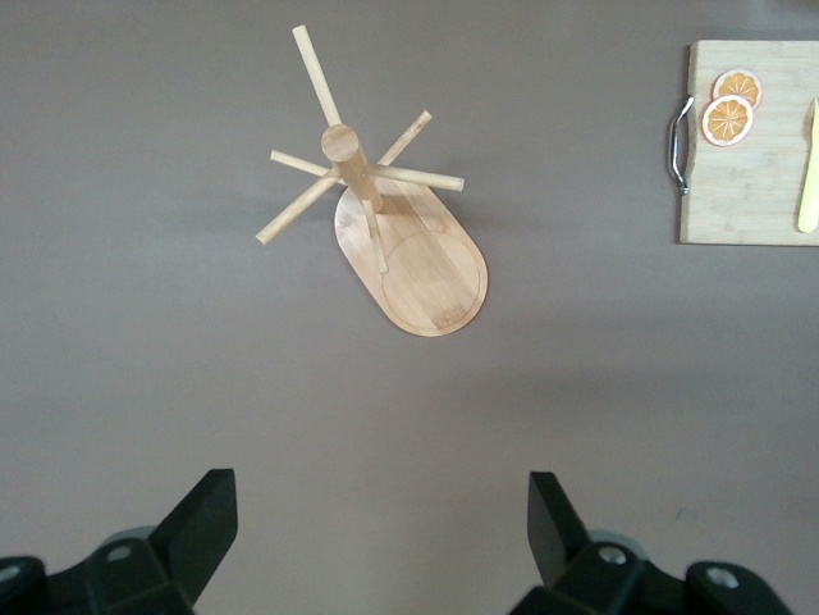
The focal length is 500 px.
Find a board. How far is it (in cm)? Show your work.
Location: (754, 167)
Edges: (742, 41), (742, 245)
Size in the image = 245 - 41 = 204 px
Physical size: about 24.0 cm
Distance = focal length * physical size / size in the image = 500 * 24.0 / 204 = 58.8 cm
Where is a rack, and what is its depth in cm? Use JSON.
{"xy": [410, 245], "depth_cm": 60.5}
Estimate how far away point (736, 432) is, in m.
0.638
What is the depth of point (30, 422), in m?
0.628
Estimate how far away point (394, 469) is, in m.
0.638
